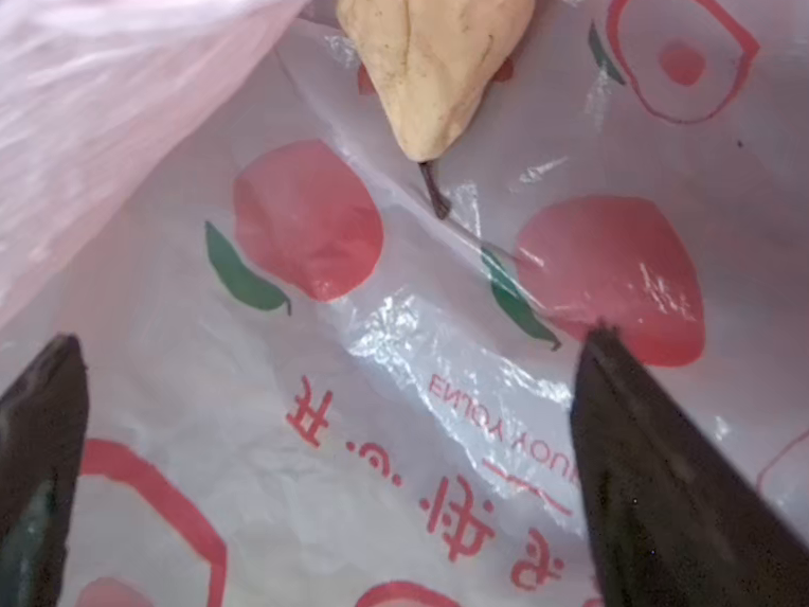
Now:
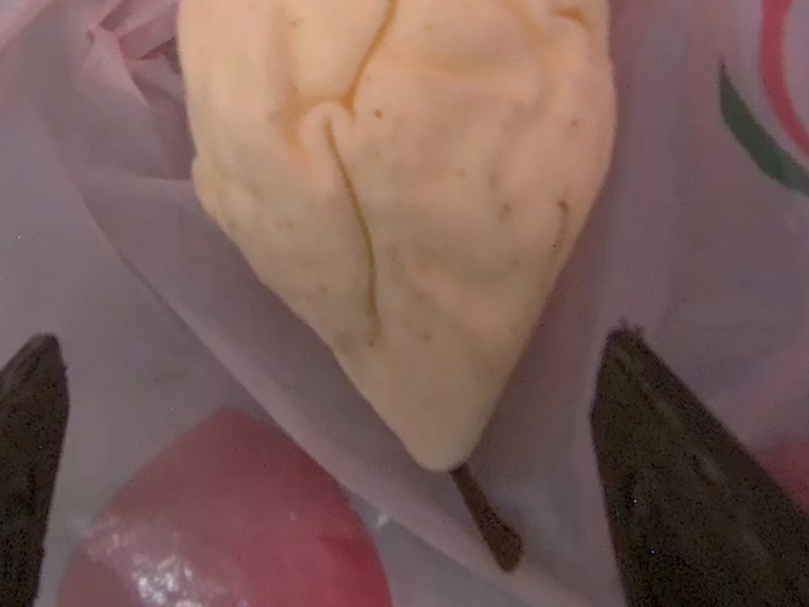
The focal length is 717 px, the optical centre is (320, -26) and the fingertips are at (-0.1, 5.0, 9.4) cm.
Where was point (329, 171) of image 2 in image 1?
out of view
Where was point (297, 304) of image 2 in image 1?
[362, 57]
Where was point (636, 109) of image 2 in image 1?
[544, 21]
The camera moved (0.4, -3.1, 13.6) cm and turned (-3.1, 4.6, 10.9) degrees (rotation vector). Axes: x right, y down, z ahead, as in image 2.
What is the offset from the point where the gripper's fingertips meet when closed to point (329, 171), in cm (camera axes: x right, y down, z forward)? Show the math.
In image 1: out of view, so can't triangulate
Depth ~ 9.7 cm
Right of the camera ~ 0.1 cm
Down from the camera ~ 2.5 cm
Offset = (right, down, depth) - fingertips = (0.1, 2.5, 9.7) - (-0.1, 5.0, 9.4) = (0.2, -2.5, 0.3) cm
Between the fingers? no
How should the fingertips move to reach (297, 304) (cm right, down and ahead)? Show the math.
In image 1: (362, 57)
Lens distortion: small
With the camera's turn undone = (362, 57) rotated by (3.1, -4.6, -10.9) degrees = (316, 14)
Shift in y = 14 - 304 = -290 px
Pixels from centre = 14 - (-26) = 40 px
Depth = (focal length * move down - pixels from centre * move ahead) / shift = (717 * (-3.1) - 40 * 13.6) / (-290) = (-2222.7 - 544) / (-290) = -2766.7 / (-290) = 9.5 cm
Right of the camera ~ -0.3 cm
Down from the camera ~ 4.1 cm
Offset = (right, down, depth) - fingertips = (-0.3, 4.1, 9.5) - (-0.1, 5.0, 9.4) = (-0.2, -0.9, 0.1) cm
Between the fingers? maybe
